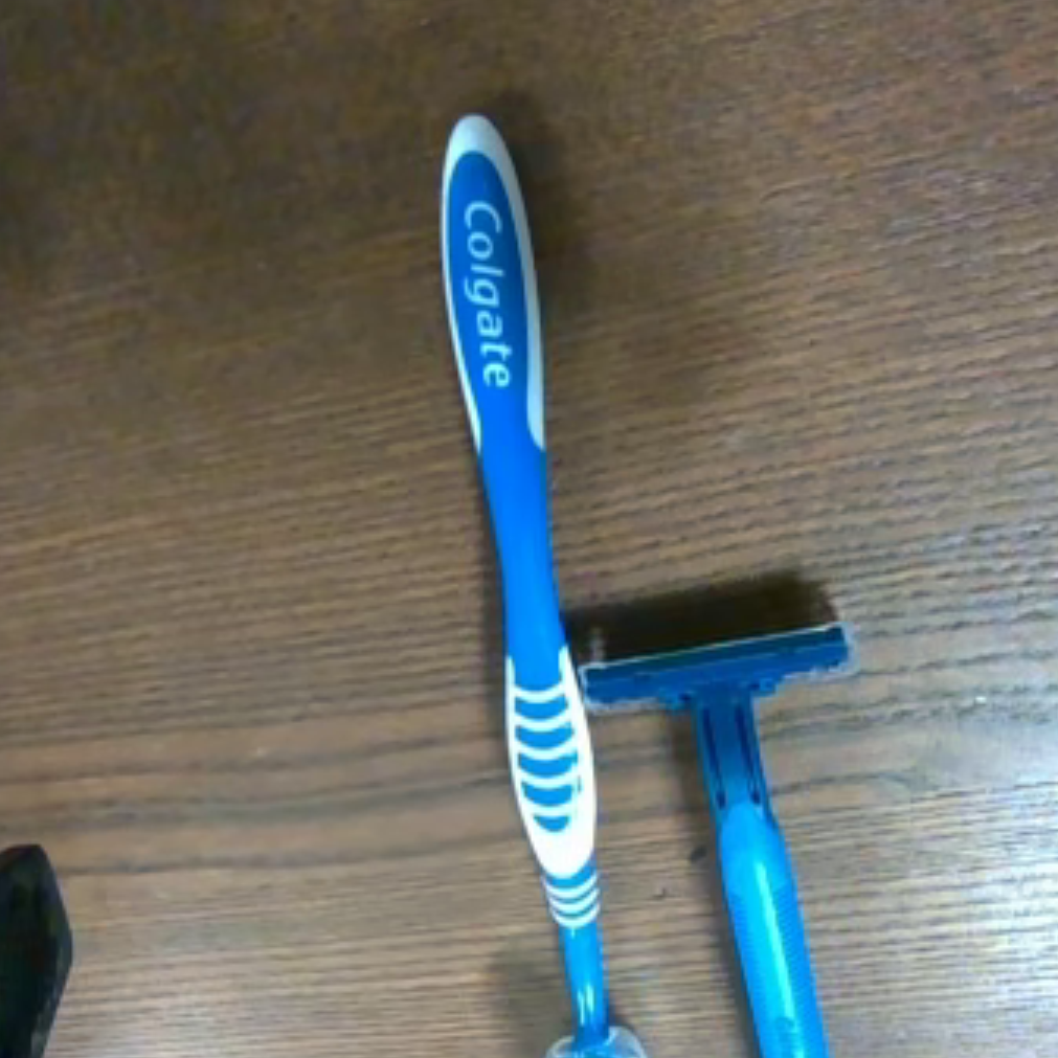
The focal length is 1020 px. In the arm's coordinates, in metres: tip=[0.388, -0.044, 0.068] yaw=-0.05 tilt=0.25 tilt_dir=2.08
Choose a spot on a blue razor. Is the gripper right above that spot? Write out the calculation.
Blue razor: at (733, 758)
Going straight down, the gripper lands at: (609, 664)
Error right in the picture ≈ 0.020 m
Error up in the picture ≈ -0.012 m
Picture right, in the arm's axes = (cos(yaw), sin(yaw)) = (cos(-0.05), sin(-0.05)) = (0.999, -0.050)
Picture up, in the arm's axes = (-sin(yaw), cos(yaw)) = (0.050, 0.999)
Move = error right * picture right + error up * picture up = 0.020 * (0.999, -0.050) + (-0.012) * (0.050, 0.999) = (0.019, -0.013) m
New position = tip + move = (0.388, -0.044) + (0.019, -0.013) = (0.407, -0.057) m
Distance to move = sqrt(0.019^2 + (-0.013)^2) = 0.023 m
Lined up (within 0.02 m)? 0.023 >= 0.02, so no
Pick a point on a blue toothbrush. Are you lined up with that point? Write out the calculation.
Blue toothbrush: at (532, 660)
Going straight down, the gripper lands at: (609, 664)
Error right in the picture ≈ -0.012 m
Error up in the picture ≈ 0.001 m
Picture right, in the arm's axes = (cos(yaw), sin(yaw)) = (cos(-0.05), sin(-0.05)) = (0.999, -0.050)
Picture up, in the arm's axes = (-sin(yaw), cos(yaw)) = (0.050, 0.999)
Move = error right * picture right + error up * picture up = -0.012 * (0.999, -0.050) + 0.001 * (0.050, 0.999) = (-0.012, 0.002) m
New position = tip + move = (0.388, -0.044) + (-0.012, 0.002) = (0.376, -0.042) m
Distance to move = sqrt((-0.012)^2 + 0.002^2) = 0.012 m
Lined up (within 0.02 m)? 0.012 < 0.02, so yes
